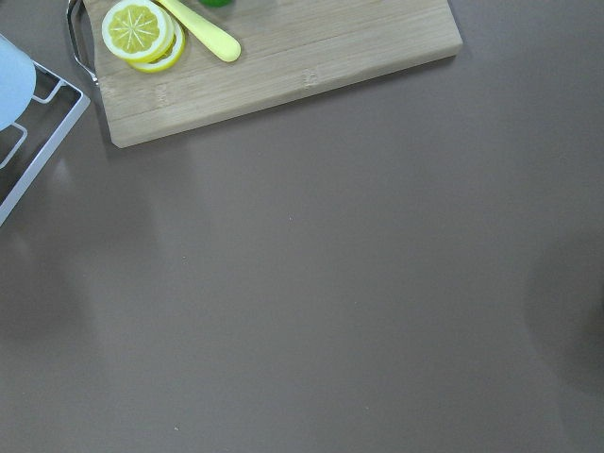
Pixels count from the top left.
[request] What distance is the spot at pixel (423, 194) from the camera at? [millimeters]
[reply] 394
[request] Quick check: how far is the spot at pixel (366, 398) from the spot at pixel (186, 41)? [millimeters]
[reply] 356
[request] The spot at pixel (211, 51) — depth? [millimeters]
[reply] 399
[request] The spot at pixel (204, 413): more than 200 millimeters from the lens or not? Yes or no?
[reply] Yes
